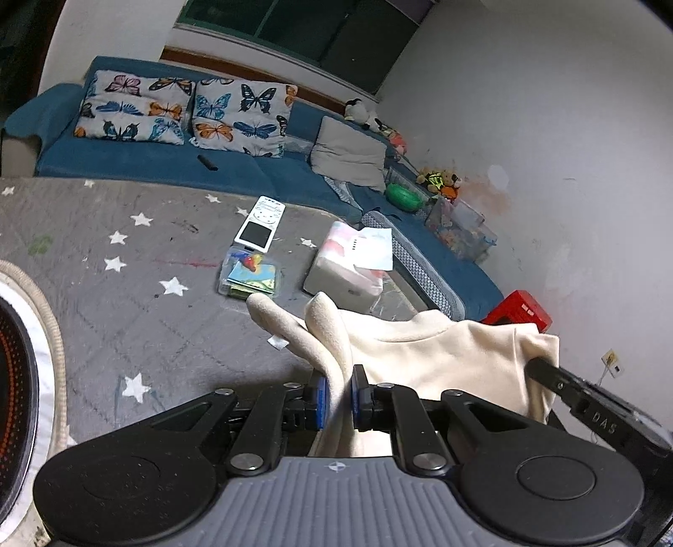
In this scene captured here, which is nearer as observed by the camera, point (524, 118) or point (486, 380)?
point (486, 380)

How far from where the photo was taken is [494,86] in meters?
1.777

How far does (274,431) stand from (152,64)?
1961 millimetres

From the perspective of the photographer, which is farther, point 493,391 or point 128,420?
point 493,391

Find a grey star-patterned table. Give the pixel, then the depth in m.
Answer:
[105,295], 0.233 m

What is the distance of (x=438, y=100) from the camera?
7.159 ft

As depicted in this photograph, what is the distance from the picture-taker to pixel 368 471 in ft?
0.186

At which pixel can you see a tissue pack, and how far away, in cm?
[349,266], 36.6 cm

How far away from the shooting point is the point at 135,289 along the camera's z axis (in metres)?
0.257

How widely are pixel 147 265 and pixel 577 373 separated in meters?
2.098

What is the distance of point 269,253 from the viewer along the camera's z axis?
40.5 cm

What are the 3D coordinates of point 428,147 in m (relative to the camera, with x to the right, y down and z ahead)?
(0.742, -1.220, 2.303)

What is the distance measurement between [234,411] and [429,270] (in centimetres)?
151.8

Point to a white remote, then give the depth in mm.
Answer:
(261, 223), 426 mm

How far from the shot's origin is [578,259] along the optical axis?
1473 millimetres

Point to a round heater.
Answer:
(17, 358)

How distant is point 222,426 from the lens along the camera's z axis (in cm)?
7.6

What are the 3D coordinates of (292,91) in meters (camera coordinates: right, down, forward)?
(-0.279, -1.255, 1.614)

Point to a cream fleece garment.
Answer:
(442, 358)

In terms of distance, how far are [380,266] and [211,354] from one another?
8.64 inches

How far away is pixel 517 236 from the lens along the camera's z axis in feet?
5.865

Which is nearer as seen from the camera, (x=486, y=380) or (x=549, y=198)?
(x=486, y=380)
